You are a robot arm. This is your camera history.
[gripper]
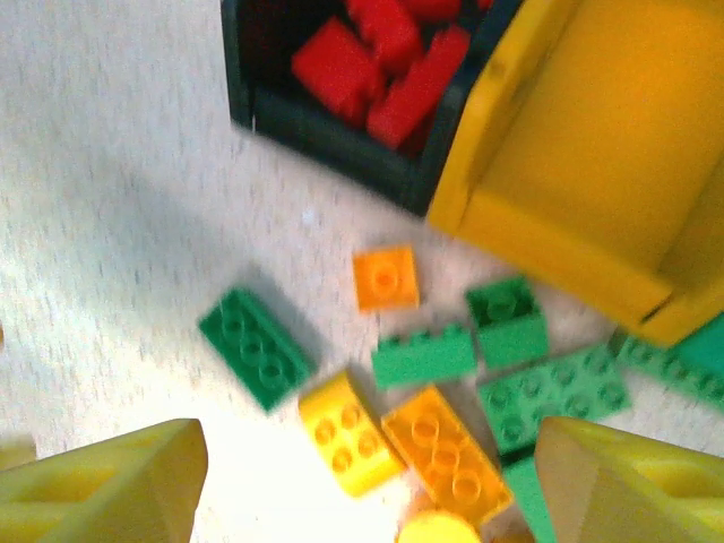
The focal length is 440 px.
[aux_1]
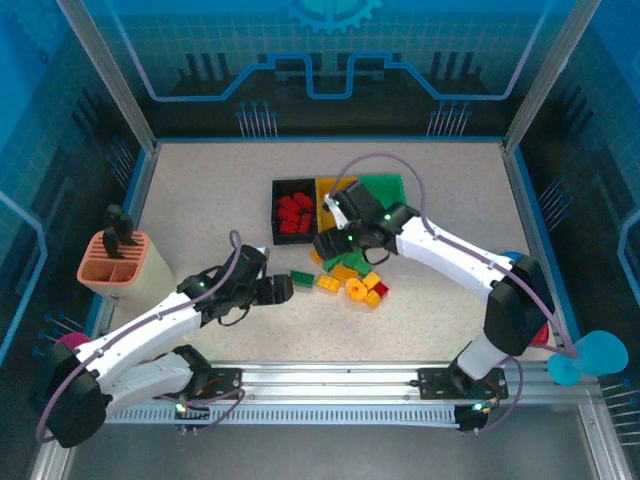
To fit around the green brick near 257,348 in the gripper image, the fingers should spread 0.035 m.
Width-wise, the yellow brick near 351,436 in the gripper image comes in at 0.035 m.
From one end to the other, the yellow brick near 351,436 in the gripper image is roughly 0.059 m.
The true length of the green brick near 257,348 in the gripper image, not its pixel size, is 0.064 m.
